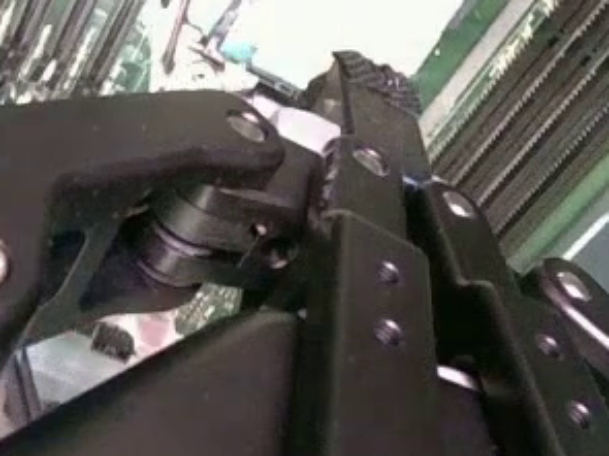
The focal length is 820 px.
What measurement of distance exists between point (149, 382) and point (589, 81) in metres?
0.169

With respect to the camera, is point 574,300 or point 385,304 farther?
point 574,300

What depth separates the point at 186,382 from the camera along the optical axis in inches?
2.92

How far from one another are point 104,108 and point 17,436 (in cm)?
4.6

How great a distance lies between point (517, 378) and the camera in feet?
0.293

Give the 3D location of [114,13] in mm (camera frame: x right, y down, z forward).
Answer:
(-47, -53, 199)

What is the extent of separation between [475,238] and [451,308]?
0.058 feet

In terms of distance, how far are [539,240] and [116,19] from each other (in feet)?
0.439

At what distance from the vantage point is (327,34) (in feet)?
0.638

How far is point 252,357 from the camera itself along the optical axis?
0.264 feet

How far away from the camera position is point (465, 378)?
3.79 inches

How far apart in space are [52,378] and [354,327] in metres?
0.241

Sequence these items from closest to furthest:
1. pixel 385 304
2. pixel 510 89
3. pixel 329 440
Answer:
pixel 329 440, pixel 385 304, pixel 510 89

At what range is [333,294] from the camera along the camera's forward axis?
8.5 centimetres

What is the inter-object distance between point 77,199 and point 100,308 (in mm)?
21

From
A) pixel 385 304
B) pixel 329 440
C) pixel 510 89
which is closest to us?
pixel 329 440

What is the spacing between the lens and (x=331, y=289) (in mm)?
86

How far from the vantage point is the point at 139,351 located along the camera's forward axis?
272mm

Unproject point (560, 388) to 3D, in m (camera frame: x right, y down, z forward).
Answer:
(0.028, 0.017, 0.090)

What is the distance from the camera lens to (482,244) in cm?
12.0

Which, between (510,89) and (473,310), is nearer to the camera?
(473,310)

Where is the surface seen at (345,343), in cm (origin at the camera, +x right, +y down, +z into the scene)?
(0.4, 1.1, 7.8)
